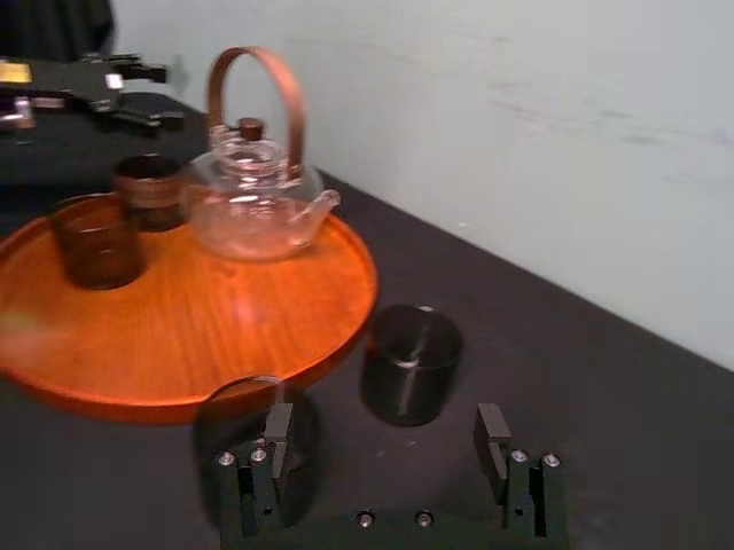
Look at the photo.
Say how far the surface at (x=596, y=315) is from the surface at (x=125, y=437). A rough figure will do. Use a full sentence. The surface at (x=125, y=437) lies at a distance from the surface at (x=596, y=315) of about 42 centimeters.
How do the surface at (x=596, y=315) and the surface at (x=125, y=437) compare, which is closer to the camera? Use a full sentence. Measured from the camera, the closer of the surface at (x=596, y=315) and the surface at (x=125, y=437) is the surface at (x=125, y=437).
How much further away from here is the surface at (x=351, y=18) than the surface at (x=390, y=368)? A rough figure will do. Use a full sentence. Subtracting the depth of the surface at (x=390, y=368) from that of the surface at (x=351, y=18) gives 27 centimeters.
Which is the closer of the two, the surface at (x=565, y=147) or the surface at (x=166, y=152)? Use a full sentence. Comparing the surface at (x=565, y=147) with the surface at (x=166, y=152), the nearer to the camera is the surface at (x=565, y=147).
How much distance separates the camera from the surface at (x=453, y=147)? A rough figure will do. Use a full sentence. In this image, the depth of the surface at (x=453, y=147) is roughly 53 centimeters.
